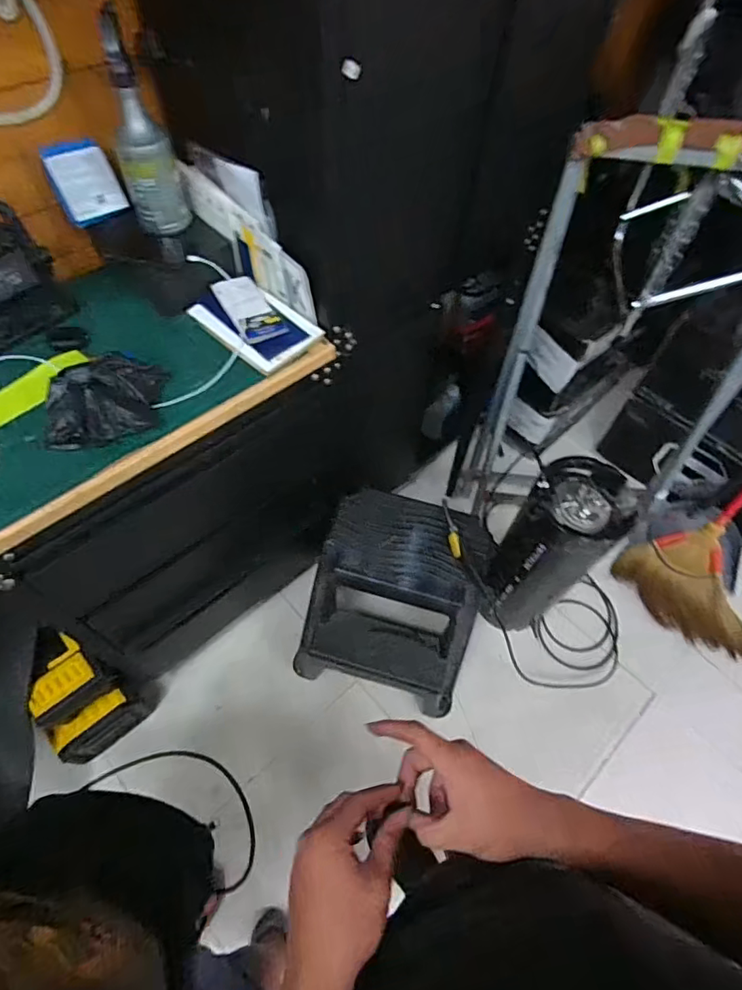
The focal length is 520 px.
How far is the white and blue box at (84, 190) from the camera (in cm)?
90.2
